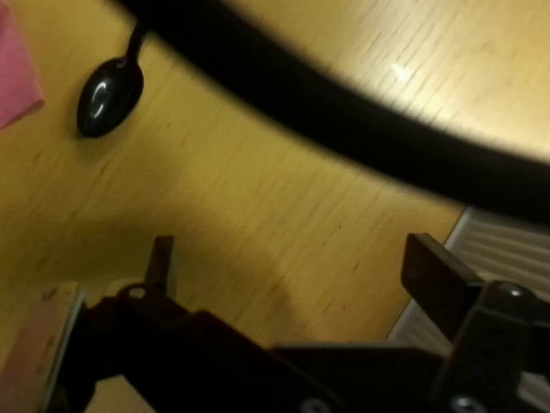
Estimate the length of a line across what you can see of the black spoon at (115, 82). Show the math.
Actual span ≈ 3.4 cm
Endpoints: (98, 66), (138, 102)
Apparent span = sqrt((138 - 98)^2 + (102 - 66)^2) = 54 px
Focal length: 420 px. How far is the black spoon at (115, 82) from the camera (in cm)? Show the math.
Depth = focal length * actual span / apparent span = 420 * 3.4 / 54 = 26.4 cm
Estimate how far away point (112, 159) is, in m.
0.281
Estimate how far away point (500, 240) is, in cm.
21.5
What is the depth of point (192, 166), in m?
0.276
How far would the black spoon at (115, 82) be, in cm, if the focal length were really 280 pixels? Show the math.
Depth = focal length * actual span / apparent span = 280 * 3.4 / 54 = 17.6 cm
